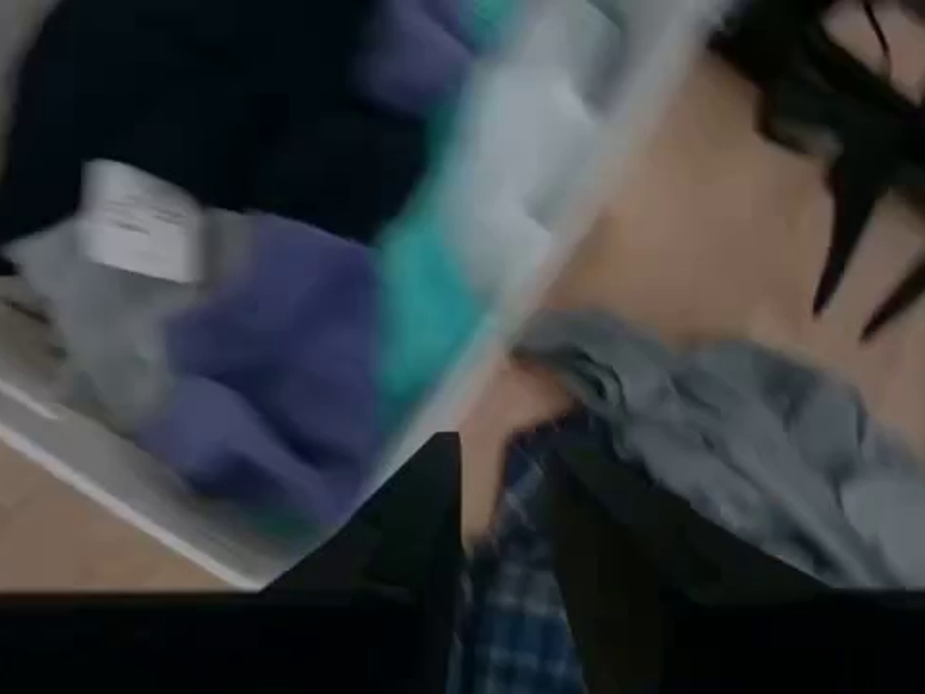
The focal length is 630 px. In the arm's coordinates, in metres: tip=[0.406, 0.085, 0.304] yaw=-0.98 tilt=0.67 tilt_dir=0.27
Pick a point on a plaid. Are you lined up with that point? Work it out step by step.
Plaid: pixel (513, 654)
Spot straight below the gripper: (349, 513)
Gap right in the image ~ 0.085 m
Gap up in the image ~ -0.075 m
Image right, in the arm's axes = (cos(yaw), sin(yaw)) = (cos(-0.98), sin(-0.98)) = (0.557, -0.830)
Image up, in the arm's axes = (-sin(yaw), cos(yaw)) = (0.830, 0.557)
Move = gap right * image right + gap up * image up = 0.085 * (0.557, -0.830) + (-0.075) * (0.830, 0.557) = (-0.015, -0.112) m
Target = tip + move = (0.406, 0.085) + (-0.015, -0.112) = (0.391, -0.027) m
Length of the move = sqrt((-0.015)**2 + (-0.112)**2) = 0.113 m
Lined up (within 0.02 m)? 0.113 >= 0.02, so no
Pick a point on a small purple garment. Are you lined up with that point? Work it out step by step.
Small purple garment: pixel (415, 60)
Spot straight below the gripper: (349, 513)
Gap right in the image ~ -0.001 m
Gap up in the image ~ 0.160 m
Image right, in the arm's axes = (cos(yaw), sin(yaw)) = (cos(-0.98), sin(-0.98)) = (0.557, -0.830)
Image up, in the arm's axes = (-sin(yaw), cos(yaw)) = (0.830, 0.557)
Move = gap right * image right + gap up * image up = -0.001 * (0.557, -0.830) + 0.160 * (0.830, 0.557) = (0.132, 0.090) m
Target = tip + move = (0.406, 0.085) + (0.132, 0.090) = (0.538, 0.175) m
Length of the move = sqrt(0.132**2 + 0.090**2) = 0.160 m
Lined up (within 0.02 m)? 0.160 >= 0.02, so no
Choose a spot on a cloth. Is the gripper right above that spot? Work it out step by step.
Cloth: pixel (744, 430)
Spot straight below the gripper: (349, 513)
Gap right in the image ~ 0.238 m
Gap up in the image ~ 0.048 m
Image right, in the arm's axes = (cos(yaw), sin(yaw)) = (cos(-0.98), sin(-0.98)) = (0.557, -0.830)
Image up, in the arm's axes = (-sin(yaw), cos(yaw)) = (0.830, 0.557)
Move = gap right * image right + gap up * image up = 0.238 * (0.557, -0.830) + 0.048 * (0.830, 0.557) = (0.172, -0.171) m
Target = tip + move = (0.406, 0.085) + (0.172, -0.171) = (0.578, -0.086) m
Length of the move = sqrt(0.172**2 + (-0.171)**2) = 0.243 m
Lined up (within 0.02 m)? 0.243 >= 0.02, so no
